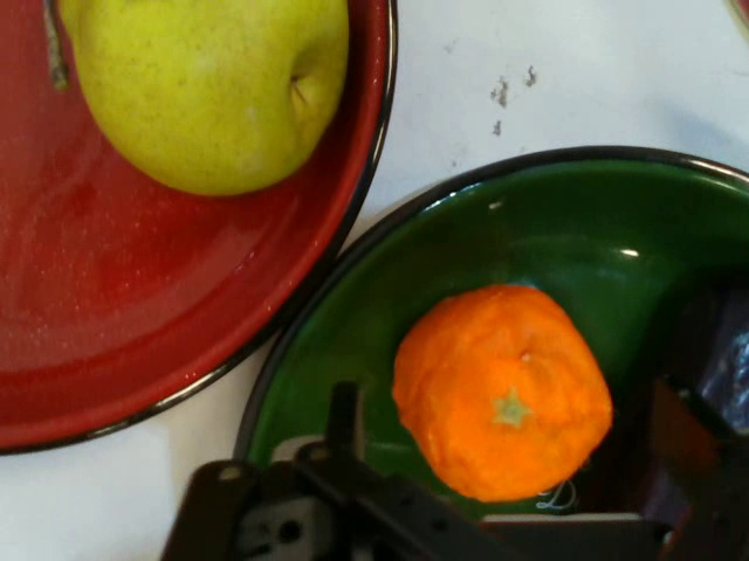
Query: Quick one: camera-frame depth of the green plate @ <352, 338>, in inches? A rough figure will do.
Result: 9 inches
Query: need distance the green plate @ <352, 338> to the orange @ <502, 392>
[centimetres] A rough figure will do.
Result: 6 centimetres
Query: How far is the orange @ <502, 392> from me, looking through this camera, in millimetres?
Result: 192 millimetres
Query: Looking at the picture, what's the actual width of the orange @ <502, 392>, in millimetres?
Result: 57 millimetres
